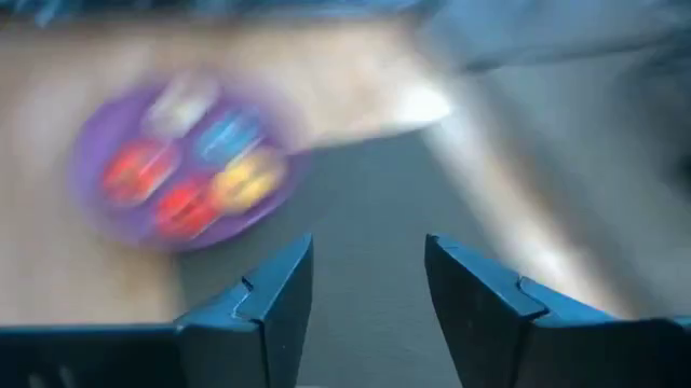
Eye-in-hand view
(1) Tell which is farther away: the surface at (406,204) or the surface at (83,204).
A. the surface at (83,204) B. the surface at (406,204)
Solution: B
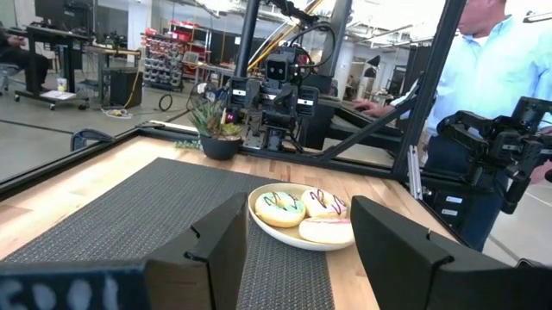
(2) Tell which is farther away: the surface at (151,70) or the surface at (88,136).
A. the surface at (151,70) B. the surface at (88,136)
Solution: A
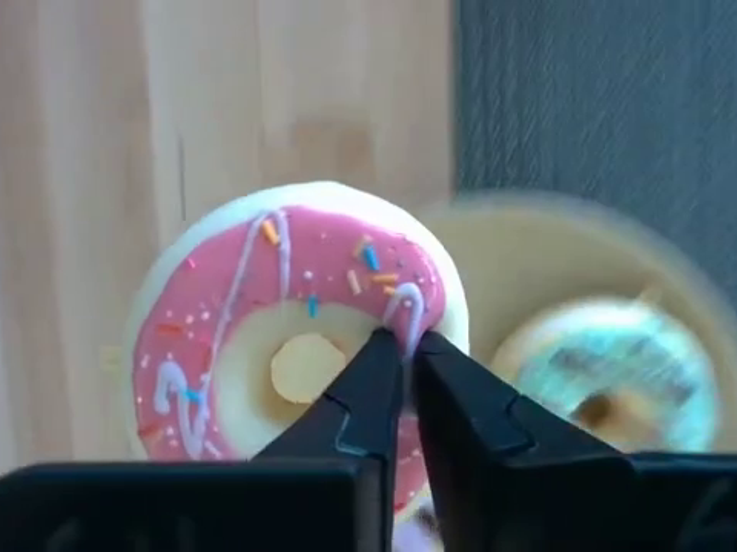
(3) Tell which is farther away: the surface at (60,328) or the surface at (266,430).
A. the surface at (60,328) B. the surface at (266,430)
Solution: A
